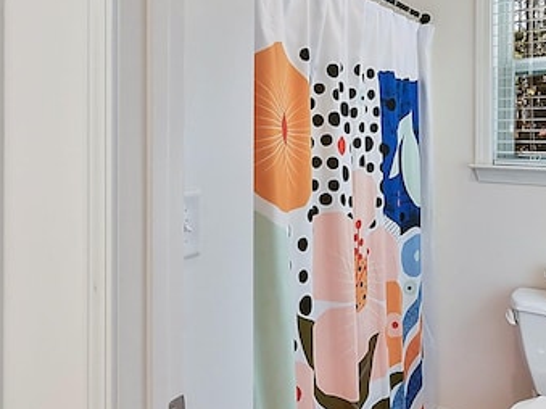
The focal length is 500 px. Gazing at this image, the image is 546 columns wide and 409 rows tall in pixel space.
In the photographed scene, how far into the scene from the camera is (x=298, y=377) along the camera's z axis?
1.45 meters

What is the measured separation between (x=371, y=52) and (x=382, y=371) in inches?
44.3

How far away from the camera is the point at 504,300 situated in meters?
2.30

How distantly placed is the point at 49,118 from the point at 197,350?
1.49 ft

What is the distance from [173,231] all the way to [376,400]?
1.51m

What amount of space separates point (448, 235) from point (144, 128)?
6.77ft

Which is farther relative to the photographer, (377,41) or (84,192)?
(377,41)

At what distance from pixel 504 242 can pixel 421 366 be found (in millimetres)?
634

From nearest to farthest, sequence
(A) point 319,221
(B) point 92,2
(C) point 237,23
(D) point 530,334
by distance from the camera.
(B) point 92,2 → (C) point 237,23 → (A) point 319,221 → (D) point 530,334

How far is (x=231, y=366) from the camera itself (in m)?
0.94

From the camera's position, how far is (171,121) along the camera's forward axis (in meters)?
0.63

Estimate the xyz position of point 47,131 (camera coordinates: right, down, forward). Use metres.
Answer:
(-0.30, -0.09, 0.61)

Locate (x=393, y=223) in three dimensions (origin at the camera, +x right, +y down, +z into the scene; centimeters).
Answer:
(44, 6, 202)

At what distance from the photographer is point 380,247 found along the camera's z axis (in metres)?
1.91

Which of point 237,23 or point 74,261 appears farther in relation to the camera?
point 237,23

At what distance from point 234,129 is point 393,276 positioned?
1.32 metres

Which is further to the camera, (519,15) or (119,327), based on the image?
(519,15)

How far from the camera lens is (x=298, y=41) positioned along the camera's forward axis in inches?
54.3

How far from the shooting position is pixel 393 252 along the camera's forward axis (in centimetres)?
202

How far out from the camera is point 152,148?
58 centimetres

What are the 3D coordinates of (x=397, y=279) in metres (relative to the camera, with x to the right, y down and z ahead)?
(0.45, 0.27, 2.05)

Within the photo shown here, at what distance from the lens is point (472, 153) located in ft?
7.56

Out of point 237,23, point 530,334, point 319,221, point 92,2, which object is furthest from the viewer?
point 530,334
